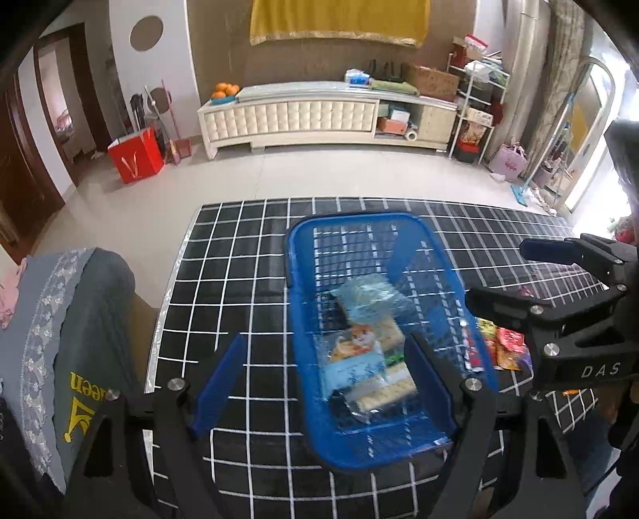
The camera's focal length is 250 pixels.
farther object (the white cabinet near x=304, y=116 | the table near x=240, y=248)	The white cabinet
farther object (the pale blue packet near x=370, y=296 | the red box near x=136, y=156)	The red box
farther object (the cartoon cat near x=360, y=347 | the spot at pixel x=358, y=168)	The spot at pixel x=358, y=168
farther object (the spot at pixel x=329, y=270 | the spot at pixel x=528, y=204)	The spot at pixel x=528, y=204
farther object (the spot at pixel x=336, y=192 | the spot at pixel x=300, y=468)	The spot at pixel x=336, y=192
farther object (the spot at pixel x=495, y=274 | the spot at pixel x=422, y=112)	The spot at pixel x=422, y=112
